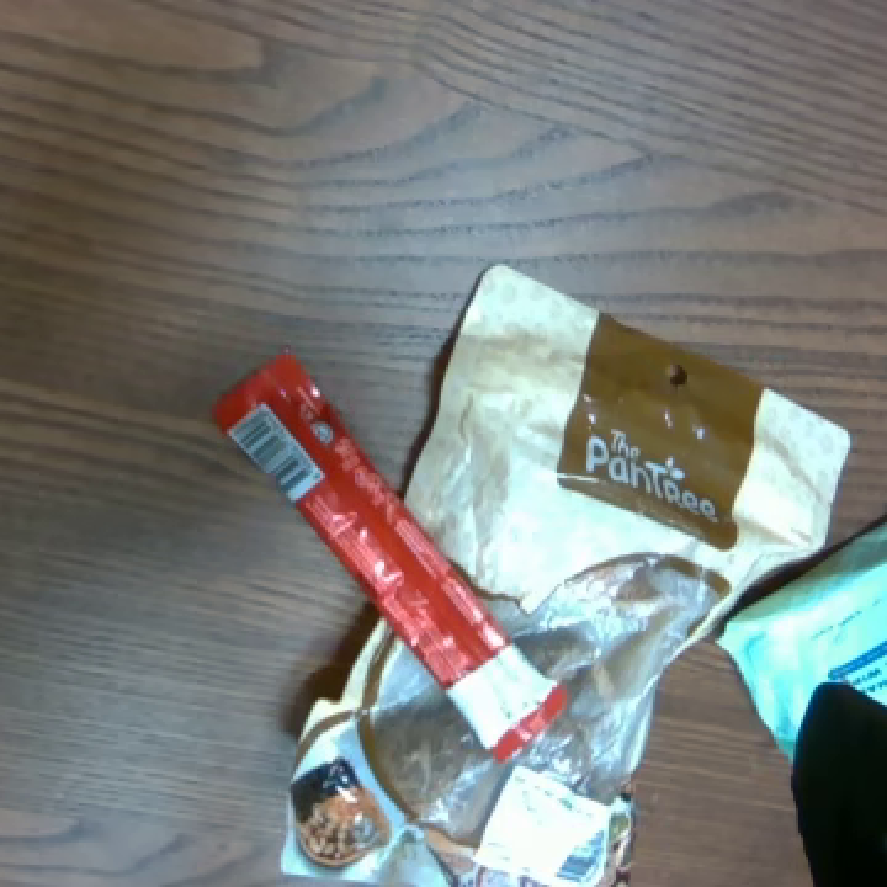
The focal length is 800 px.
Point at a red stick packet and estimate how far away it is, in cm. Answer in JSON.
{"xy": [274, 417], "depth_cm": 26.4}
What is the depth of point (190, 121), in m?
0.25
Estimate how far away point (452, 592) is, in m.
0.27
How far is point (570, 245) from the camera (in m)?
0.27
